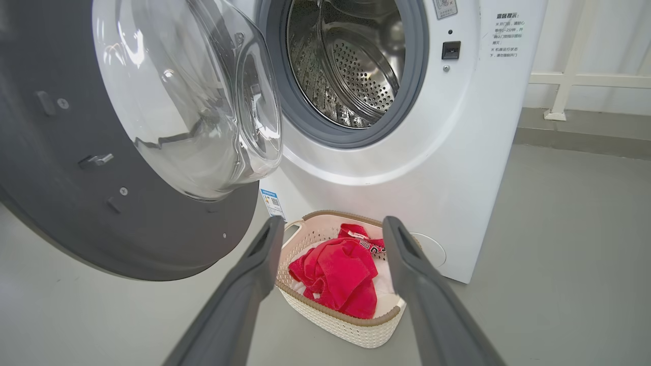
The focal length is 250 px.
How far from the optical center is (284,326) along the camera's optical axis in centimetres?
55.1

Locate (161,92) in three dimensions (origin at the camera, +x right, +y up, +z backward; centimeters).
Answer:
(-15.8, 10.5, -23.9)

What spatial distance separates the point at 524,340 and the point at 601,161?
2.709ft

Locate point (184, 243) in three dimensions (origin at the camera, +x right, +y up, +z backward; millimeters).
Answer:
(-159, -46, -281)

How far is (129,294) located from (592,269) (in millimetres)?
1157

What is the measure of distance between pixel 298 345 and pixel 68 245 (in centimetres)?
44.0

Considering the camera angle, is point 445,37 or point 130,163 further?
point 445,37

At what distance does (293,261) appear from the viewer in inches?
22.48

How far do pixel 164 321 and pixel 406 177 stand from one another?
0.654 metres

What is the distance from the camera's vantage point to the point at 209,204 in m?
0.322

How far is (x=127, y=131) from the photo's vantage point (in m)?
0.220

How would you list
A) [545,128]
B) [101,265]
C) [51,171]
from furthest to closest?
[545,128] > [101,265] > [51,171]

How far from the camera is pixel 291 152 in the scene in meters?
0.609

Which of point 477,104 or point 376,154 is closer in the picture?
point 477,104

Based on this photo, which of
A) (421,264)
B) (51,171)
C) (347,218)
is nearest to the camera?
(421,264)

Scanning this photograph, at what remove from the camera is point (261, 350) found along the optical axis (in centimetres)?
51.3

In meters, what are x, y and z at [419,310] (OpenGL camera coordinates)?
(0.027, -0.031, -0.071)

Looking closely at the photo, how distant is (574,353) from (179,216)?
666 millimetres

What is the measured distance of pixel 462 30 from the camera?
31.3 centimetres

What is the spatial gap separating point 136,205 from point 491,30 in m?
0.424

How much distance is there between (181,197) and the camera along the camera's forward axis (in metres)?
0.280

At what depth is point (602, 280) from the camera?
20.08 inches

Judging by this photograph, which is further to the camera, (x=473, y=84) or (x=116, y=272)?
(x=473, y=84)
